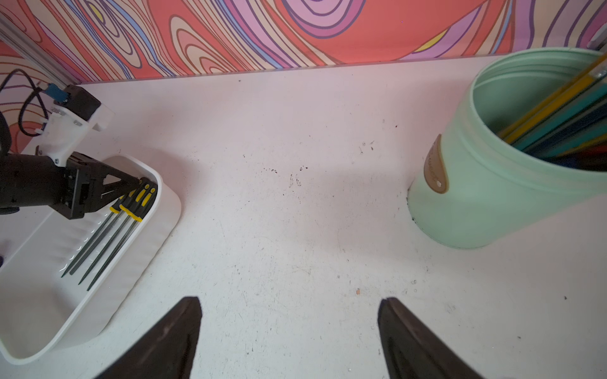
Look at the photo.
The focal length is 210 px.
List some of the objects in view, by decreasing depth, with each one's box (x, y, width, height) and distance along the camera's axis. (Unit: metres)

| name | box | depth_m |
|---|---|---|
| black yellow screwdriver | [87, 183, 70, 108] | 0.338 |
| mint green bucket | [408, 48, 199, 200] | 0.169 |

